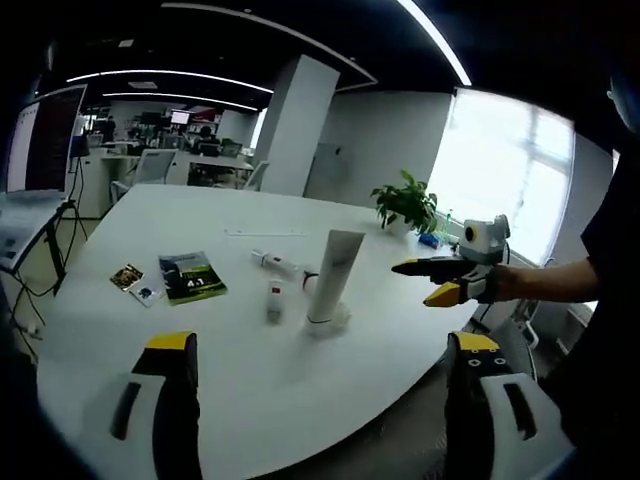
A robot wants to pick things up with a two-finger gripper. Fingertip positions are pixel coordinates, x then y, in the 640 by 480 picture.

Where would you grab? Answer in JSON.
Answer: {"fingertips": [[261, 300], [285, 304]]}

